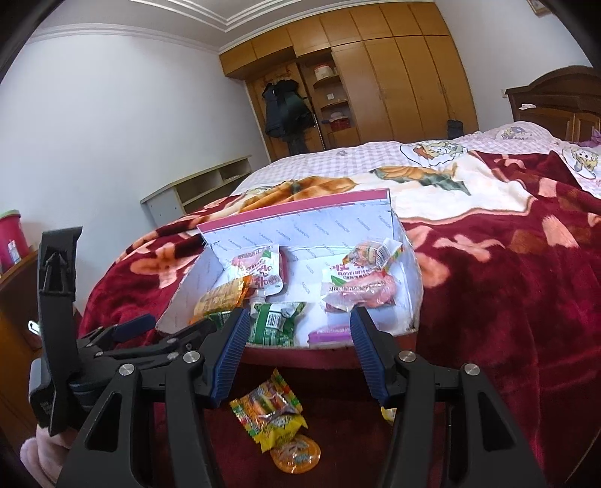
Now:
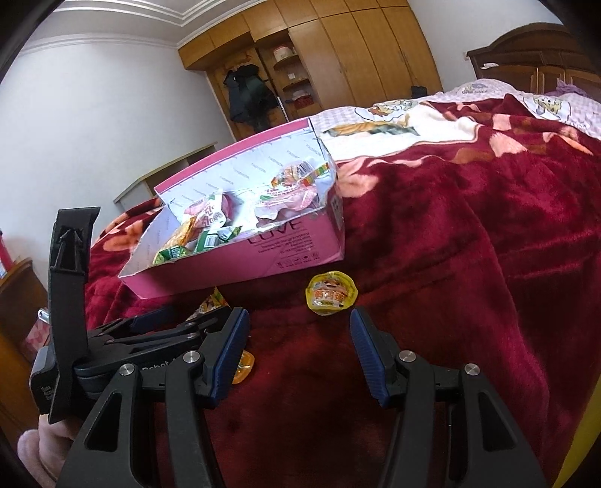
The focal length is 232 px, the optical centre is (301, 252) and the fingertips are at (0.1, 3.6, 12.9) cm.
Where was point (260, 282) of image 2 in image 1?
[327, 374]
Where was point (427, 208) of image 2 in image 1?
[493, 320]
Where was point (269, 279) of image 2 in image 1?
[337, 373]
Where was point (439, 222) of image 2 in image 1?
[502, 338]
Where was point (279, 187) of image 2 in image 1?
[350, 265]
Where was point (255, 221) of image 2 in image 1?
[321, 301]
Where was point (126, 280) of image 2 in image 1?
[162, 332]
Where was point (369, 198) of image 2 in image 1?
[440, 293]
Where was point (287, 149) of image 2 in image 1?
[358, 217]
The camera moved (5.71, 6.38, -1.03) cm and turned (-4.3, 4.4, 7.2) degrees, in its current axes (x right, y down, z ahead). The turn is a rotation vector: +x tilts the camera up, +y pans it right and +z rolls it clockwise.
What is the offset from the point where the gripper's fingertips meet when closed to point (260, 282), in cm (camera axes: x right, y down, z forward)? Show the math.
Match in image 1: (327, 374)
Lens distortion: too large to triangulate
Depth by eye ≈ 20.5 cm
Right of the camera = (x - centre x) × depth / focal length = (260 - 301) × 20.5 / 232 = -3.6 cm
Down from the camera = (y - centre y) × depth / focal length = (282 - 252) × 20.5 / 232 = 2.7 cm
From the fingertips = (right, down, depth) - fingertips = (-3.6, 2.7, 20.5) - (0.1, 3.6, 12.9) = (-3.7, -0.9, 7.6) cm
Between the fingers? no
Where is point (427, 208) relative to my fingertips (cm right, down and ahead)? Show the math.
Match in image 1: (493, 320)
Lens distortion: too large to triangulate
Depth by eye ≈ 17.0 cm
Right of the camera ≈ 10.5 cm
Down from the camera ≈ -3.6 cm
From the fingertips = (right, down, depth) - fingertips = (10.5, -3.6, 17.0) - (0.1, 3.6, 12.9) = (10.4, -7.2, 4.1) cm
Between the fingers? no
